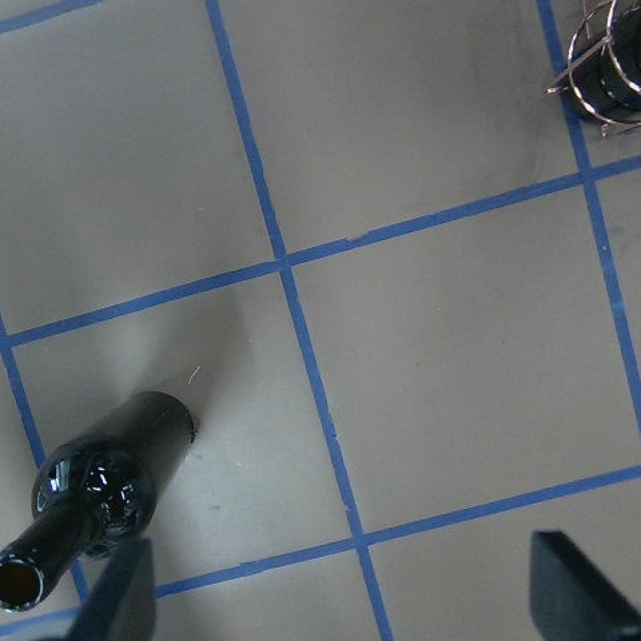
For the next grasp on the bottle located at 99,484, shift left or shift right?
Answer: left
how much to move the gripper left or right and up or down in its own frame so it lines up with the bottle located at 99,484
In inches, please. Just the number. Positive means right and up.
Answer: -4.7, -1.9
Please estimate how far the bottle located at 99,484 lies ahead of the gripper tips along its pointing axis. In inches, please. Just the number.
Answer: 7.1
